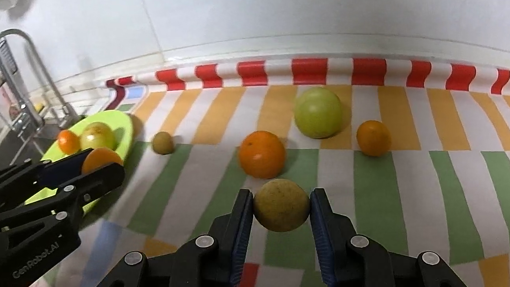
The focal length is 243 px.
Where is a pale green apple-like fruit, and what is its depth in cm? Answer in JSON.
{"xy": [318, 113], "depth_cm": 22.1}
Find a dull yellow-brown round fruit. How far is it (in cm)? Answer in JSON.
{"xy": [281, 211], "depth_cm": 10.6}
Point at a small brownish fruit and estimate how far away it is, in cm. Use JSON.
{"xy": [163, 141], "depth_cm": 24.3}
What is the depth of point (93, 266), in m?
0.153
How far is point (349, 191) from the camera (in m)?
0.193
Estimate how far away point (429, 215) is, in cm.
16.2
